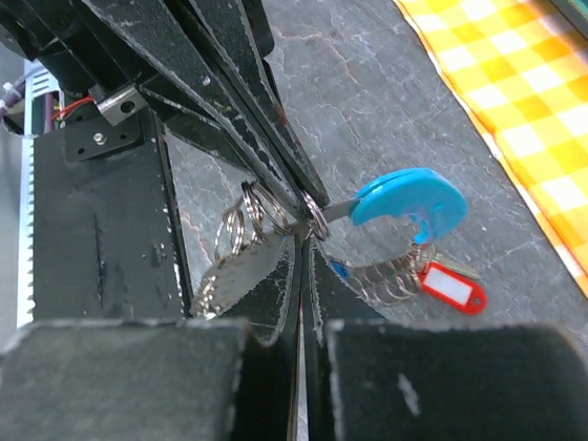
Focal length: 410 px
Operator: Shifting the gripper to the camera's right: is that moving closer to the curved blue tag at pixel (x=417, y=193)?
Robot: yes
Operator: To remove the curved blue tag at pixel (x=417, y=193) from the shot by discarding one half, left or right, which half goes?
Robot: right
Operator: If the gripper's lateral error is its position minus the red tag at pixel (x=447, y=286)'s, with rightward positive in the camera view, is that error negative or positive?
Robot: negative
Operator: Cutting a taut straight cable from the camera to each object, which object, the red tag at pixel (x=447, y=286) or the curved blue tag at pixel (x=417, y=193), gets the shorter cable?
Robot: the curved blue tag
